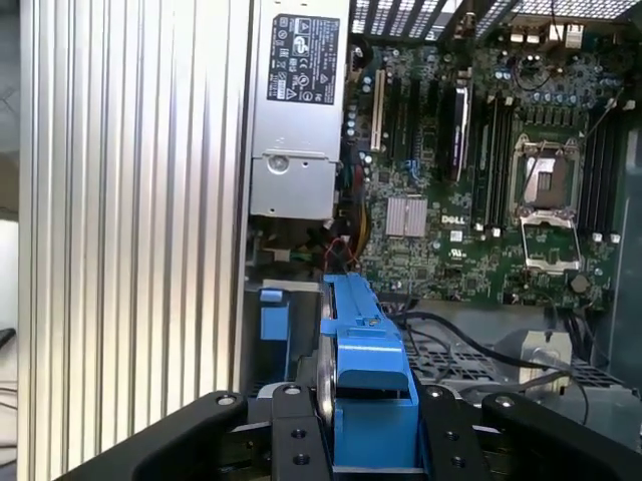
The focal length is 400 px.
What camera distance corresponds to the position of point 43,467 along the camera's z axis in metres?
0.49

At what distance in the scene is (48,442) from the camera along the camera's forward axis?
492mm

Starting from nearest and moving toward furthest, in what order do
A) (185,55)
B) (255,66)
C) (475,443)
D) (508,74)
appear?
(475,443) < (255,66) < (508,74) < (185,55)

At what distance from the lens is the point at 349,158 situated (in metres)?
0.39

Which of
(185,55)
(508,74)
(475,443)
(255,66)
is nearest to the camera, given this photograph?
(475,443)

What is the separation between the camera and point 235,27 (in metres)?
0.46

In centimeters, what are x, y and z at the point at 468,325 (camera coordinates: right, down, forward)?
(17.6, 9.3, 46.8)

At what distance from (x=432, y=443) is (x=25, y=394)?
1.904ft

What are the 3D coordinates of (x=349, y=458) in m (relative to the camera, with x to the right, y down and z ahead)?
(0.008, 0.055, 0.102)

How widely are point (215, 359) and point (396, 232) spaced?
26.8 centimetres

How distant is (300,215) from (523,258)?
293 millimetres

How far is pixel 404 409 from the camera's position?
0.10 metres

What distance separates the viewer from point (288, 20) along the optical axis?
29.4 cm

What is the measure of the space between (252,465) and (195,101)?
17.75 inches

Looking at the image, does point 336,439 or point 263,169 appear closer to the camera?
point 336,439

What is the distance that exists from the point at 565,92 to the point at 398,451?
482 millimetres

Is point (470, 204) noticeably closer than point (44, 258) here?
Yes

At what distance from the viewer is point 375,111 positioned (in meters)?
0.43

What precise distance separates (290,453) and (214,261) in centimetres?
41.9

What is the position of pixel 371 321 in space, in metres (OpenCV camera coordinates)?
(0.017, 0.024, 0.128)

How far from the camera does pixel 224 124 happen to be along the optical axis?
472mm

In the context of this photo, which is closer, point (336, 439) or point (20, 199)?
point (336, 439)

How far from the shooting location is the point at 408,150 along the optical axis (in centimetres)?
44.0
